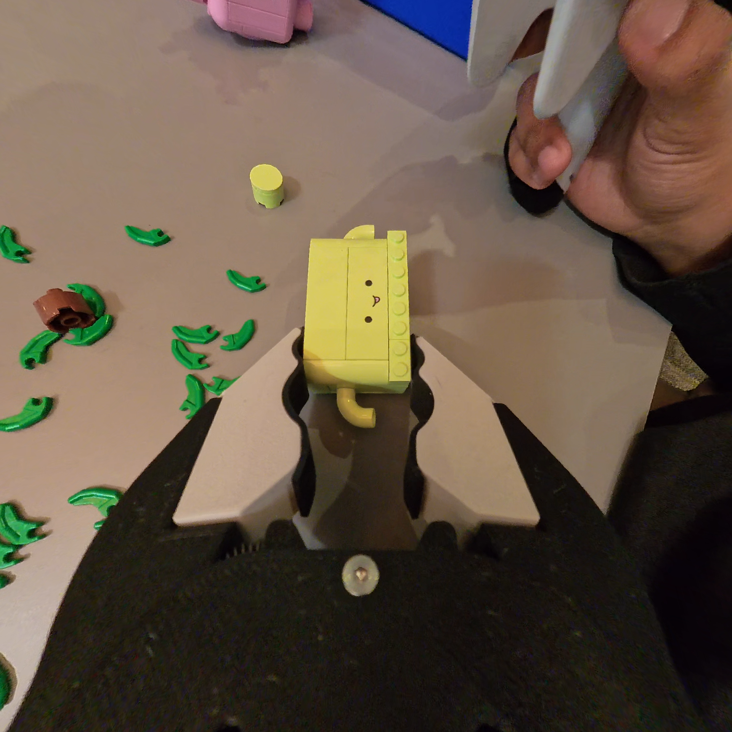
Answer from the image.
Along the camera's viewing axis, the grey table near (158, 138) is 16 cm out.
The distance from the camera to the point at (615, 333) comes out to 19 cm.
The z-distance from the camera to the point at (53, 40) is 17 cm.
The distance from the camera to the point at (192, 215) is 16 cm.
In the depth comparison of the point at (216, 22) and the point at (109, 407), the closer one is the point at (109, 407).
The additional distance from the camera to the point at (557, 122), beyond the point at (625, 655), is 10 cm.
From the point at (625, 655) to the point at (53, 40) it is 32 cm.
